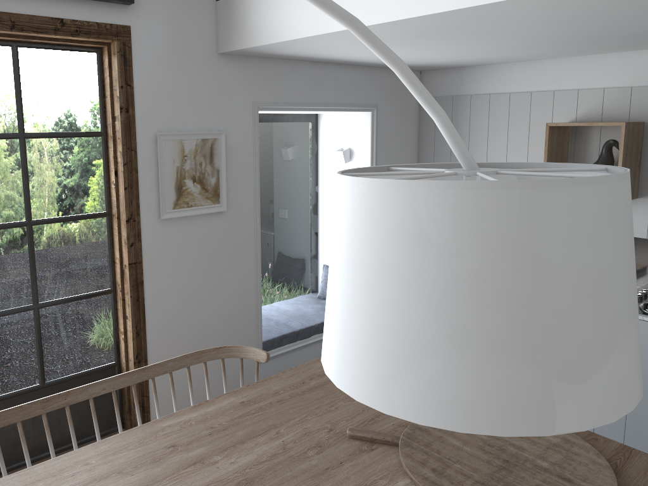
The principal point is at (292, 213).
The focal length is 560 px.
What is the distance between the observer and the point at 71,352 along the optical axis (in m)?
3.01

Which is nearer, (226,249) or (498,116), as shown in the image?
(226,249)

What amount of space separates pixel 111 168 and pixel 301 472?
1961 mm

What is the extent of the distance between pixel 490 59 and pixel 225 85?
177 centimetres

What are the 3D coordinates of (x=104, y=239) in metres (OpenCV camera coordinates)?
(-1.02, 0.14, 3.06)

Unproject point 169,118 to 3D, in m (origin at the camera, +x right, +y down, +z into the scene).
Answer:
(-0.67, -0.52, 3.06)

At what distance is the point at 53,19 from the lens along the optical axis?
2.62 meters

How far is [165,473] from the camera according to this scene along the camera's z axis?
163 centimetres

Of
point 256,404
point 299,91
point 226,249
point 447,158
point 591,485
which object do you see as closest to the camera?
point 591,485

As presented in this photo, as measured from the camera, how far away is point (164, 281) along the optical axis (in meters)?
3.16

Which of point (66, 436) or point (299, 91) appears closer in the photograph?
point (66, 436)

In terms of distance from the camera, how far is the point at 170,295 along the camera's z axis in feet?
10.5

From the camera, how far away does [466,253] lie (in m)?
0.63

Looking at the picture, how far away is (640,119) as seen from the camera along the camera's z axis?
3.29 m

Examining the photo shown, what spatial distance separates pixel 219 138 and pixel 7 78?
112 cm

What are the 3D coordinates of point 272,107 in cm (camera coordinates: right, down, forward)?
(-12, -66, 352)

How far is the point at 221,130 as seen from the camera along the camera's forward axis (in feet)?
10.8

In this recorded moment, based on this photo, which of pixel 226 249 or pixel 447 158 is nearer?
pixel 226 249

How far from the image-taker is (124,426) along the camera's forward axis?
128 inches

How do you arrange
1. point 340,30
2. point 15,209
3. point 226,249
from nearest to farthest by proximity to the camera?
1. point 340,30
2. point 15,209
3. point 226,249

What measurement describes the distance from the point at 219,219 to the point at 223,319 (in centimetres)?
63

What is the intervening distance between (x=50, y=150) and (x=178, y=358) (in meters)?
1.29

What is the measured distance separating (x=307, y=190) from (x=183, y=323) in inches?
68.5
